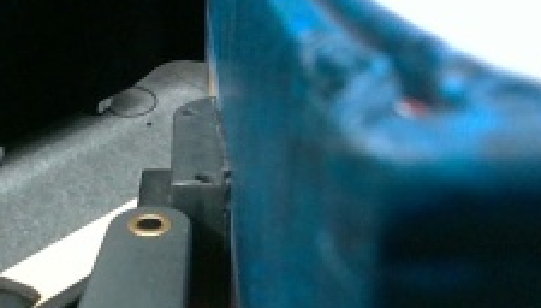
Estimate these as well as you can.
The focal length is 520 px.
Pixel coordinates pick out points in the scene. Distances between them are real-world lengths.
point (145, 46) distance from point (183, 44): 0.14 metres
point (82, 172) distance from point (123, 25): 0.47 metres
point (46, 61) distance from point (119, 6): 0.27 metres
sensor-to-point (174, 92) distance: 1.91 metres
point (183, 44) observed depth: 1.74 metres
point (123, 25) z-depth: 1.56 metres
